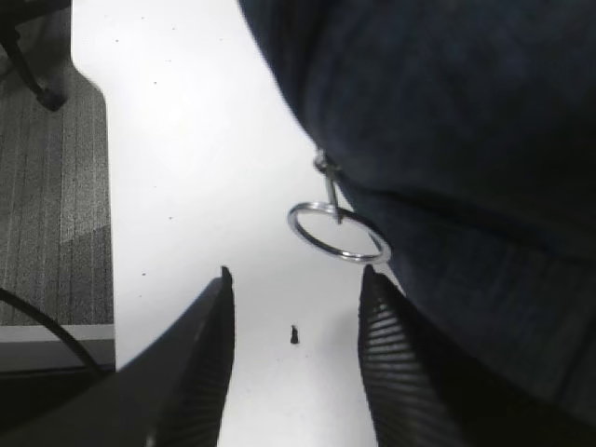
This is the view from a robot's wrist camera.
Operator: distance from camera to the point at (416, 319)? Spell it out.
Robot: nine centimetres
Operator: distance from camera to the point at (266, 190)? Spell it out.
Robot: twenty-two centimetres
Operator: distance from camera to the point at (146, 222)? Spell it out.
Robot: twenty-three centimetres
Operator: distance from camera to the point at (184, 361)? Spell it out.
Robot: eight centimetres
